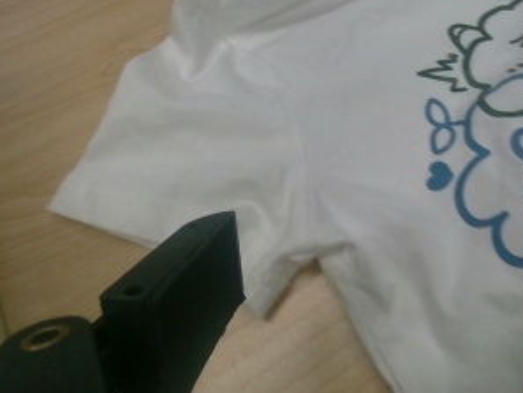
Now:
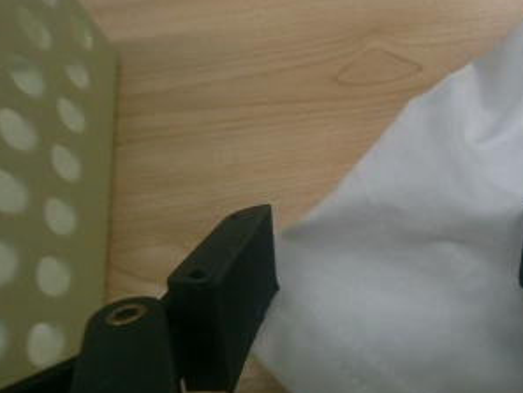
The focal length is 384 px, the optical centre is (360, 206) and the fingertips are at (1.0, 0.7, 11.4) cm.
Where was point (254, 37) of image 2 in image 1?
[43, 68]
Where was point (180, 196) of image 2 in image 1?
[17, 170]
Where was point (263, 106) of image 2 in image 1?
[59, 104]
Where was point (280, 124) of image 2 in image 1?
[73, 110]
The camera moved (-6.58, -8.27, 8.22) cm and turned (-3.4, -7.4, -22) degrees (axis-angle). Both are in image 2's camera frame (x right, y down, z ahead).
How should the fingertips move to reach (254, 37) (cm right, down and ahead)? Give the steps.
Match in image 1: (43, 68)
Lens distortion: small
Without the rotation = (43, 68) rotated by (3.4, 7.4, 22) degrees = (182, -41)
Shift in y = -41 - 37 = -78 px
Pixels from centre = -41 - 206 = -247 px
Depth = (focal length * move down - pixels from centre * move ahead) / shift = (384 * (-8.27) - (-247) * 8.22) / (-78) = (-3175.68 - (-2030.34)) / (-78) = -1145.34 / (-78) = 14.7 cm
Right of the camera = (x - centre x) * depth / focal length = (254 - 360) * 14.7 / 384 = -4.1 cm
Down from the camera = (y - centre y) * depth / focal length = (37 - 206) * 14.7 / 384 = -6.5 cm
Offset = (right, down, depth) - fingertips = (-4.1, -6.5, 14.7) - (1.0, 0.7, 11.4) = (-5.1, -7.2, 3.3) cm
Between the fingers? no
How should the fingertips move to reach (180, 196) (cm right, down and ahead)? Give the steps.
Match in image 1: (17, 170)
Lens distortion: small
Without the rotation = (17, 170) rotated by (3.4, 7.4, 22) degrees = (130, 44)
Shift in y = 44 - 196 = -152 px
Pixels from centre = 44 - 206 = -162 px
Depth = (focal length * move down - pixels from centre * move ahead) / shift = (384 * (-8.27) - (-162) * 8.22) / (-152) = (-3175.68 - (-1331.64)) / (-152) = -1844.04 / (-152) = 12.1 cm
Right of the camera = (x - centre x) * depth / focal length = (180 - 360) * 12.1 / 384 = -5.7 cm
Down from the camera = (y - centre y) * depth / focal length = (196 - 206) * 12.1 / 384 = -0.3 cm
Offset = (right, down, depth) - fingertips = (-5.7, -0.3, 12.1) - (1.0, 0.7, 11.4) = (-6.7, -1.0, 0.7) cm
Between the fingers? no
